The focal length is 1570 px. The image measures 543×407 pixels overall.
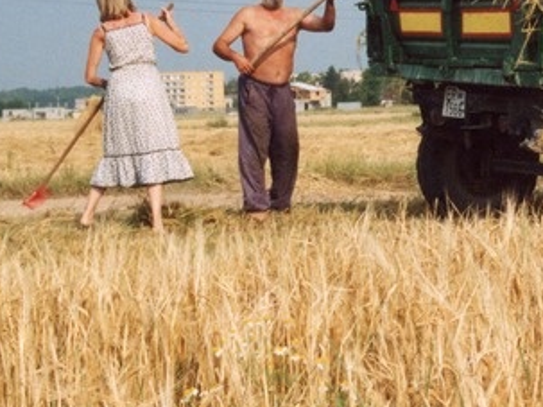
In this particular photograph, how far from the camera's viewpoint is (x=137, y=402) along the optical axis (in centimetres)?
423

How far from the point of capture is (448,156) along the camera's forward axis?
11.0 m

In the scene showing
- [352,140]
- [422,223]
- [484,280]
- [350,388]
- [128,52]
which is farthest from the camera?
[352,140]

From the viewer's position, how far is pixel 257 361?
444 centimetres

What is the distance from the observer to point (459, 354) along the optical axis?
370 cm

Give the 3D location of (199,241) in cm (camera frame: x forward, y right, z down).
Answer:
(633, -28, 15)

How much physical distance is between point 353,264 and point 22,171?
1062cm

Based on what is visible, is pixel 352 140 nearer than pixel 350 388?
No

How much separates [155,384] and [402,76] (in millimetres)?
6454

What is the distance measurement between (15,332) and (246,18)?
19.9ft

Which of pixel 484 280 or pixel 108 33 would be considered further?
pixel 108 33

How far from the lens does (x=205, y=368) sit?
4687 millimetres

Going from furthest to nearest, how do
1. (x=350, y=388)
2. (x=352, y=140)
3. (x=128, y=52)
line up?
(x=352, y=140)
(x=128, y=52)
(x=350, y=388)

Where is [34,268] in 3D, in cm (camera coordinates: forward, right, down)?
(674, -98, 27)

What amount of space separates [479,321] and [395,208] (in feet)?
26.0

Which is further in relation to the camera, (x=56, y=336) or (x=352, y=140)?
(x=352, y=140)

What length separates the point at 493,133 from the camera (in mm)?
10836

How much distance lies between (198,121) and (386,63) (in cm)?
1985

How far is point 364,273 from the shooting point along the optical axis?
573 centimetres

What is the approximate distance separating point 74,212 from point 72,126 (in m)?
16.2

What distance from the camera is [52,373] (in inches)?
184

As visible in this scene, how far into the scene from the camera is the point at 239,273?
6.17 metres

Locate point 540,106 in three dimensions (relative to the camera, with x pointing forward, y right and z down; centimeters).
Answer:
(940, 162, -58)
